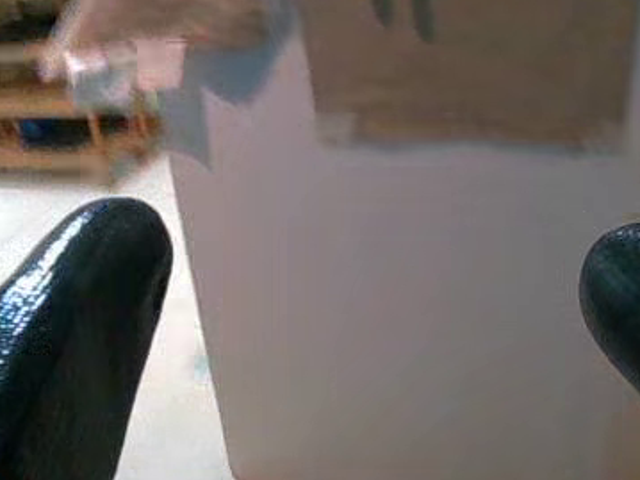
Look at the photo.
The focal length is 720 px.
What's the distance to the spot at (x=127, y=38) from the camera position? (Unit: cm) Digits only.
83.2
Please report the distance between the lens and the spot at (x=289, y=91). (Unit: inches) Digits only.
32.3
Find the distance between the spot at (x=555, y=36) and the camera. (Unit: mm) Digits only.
684
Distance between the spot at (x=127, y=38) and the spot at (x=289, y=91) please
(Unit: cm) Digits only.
19.8
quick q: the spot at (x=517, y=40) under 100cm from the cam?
yes
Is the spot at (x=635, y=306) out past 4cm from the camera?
yes
